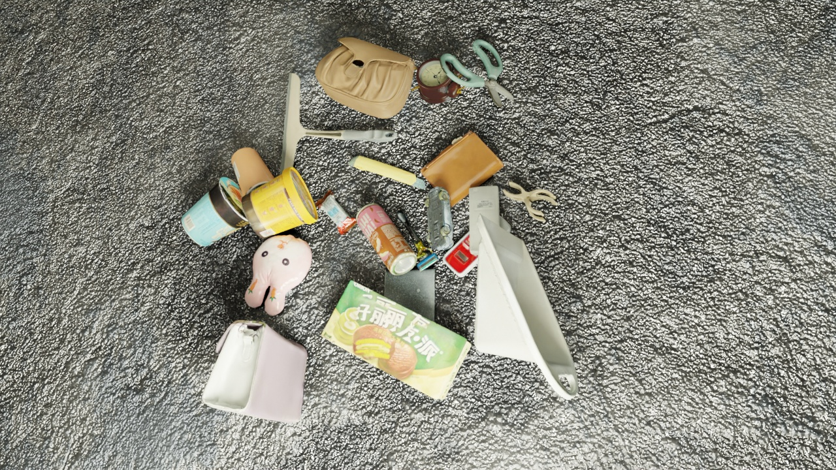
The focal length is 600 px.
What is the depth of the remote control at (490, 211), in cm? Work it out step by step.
Edges: (476, 187), (477, 254)
Actual size parallel to the image plane: about 12.5 cm
Size in the image = sqrt((477 - 476)^2 + (254 - 187)^2) = 67 px
Depth = focal length * actual size / size in the image = 600 * 12.5 / 67 = 111.9 cm
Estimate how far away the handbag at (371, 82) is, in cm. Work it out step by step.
Edges: (319, 62), (408, 94)
Actual size parallel to the image plane: about 20.1 cm
Size in the image = sqrt((408 - 319)^2 + (94 - 62)^2) = 95 px
Depth = focal length * actual size / size in the image = 600 * 20.1 / 95 = 126.9 cm
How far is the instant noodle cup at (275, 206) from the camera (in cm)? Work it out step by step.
Edges: (248, 222), (309, 191)
Actual size parallel to the image plane: about 13.4 cm
Size in the image = sqrt((309 - 248)^2 + (222 - 191)^2) = 68 px
Depth = focal length * actual size / size in the image = 600 * 13.4 / 68 = 118.2 cm
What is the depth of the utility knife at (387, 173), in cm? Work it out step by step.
Edges: (350, 159), (426, 184)
Actual size parallel to the image plane: about 16.0 cm
Size in the image = sqrt((426 - 350)^2 + (184 - 159)^2) = 80 px
Depth = focal length * actual size / size in the image = 600 * 16.0 / 80 = 120.0 cm
